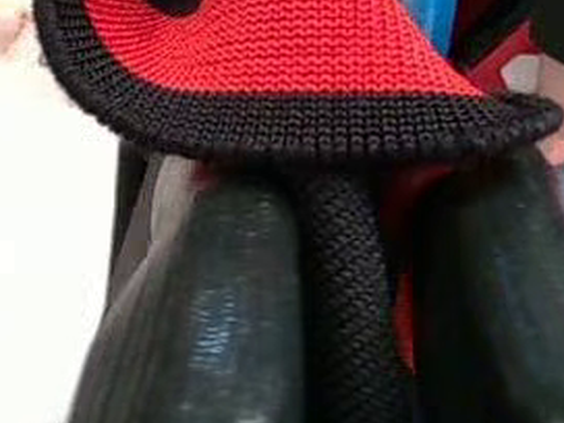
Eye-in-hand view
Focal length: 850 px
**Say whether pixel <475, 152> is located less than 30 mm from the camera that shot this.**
no

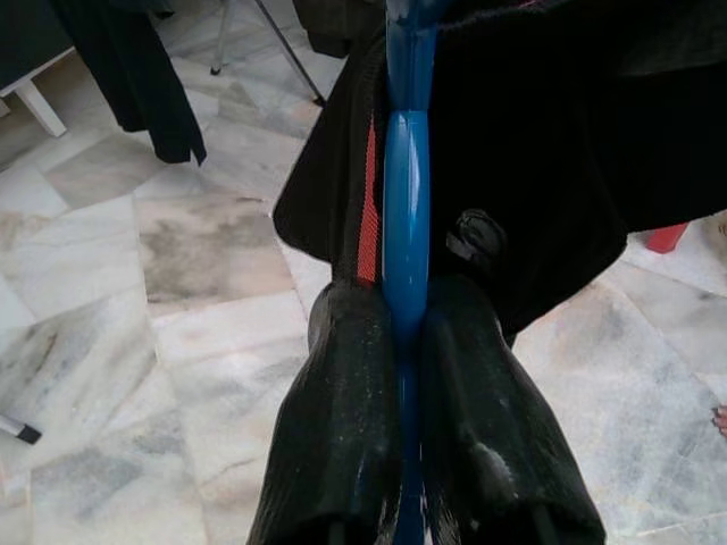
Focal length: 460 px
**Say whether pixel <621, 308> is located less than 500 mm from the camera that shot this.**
no

